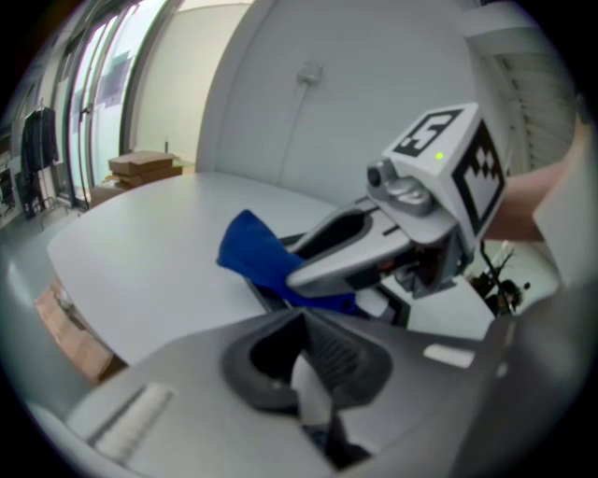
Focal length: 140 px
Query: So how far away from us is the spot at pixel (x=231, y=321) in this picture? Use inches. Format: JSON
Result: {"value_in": 4.0}
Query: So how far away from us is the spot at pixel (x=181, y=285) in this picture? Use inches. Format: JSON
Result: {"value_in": 4.3}
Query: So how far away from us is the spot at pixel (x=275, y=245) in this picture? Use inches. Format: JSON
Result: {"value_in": 4.7}
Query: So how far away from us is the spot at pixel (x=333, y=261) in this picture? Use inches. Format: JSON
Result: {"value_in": 3.8}
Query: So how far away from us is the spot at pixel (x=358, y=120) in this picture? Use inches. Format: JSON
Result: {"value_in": 18.1}
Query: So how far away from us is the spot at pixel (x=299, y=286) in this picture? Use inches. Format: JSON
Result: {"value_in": 4.1}
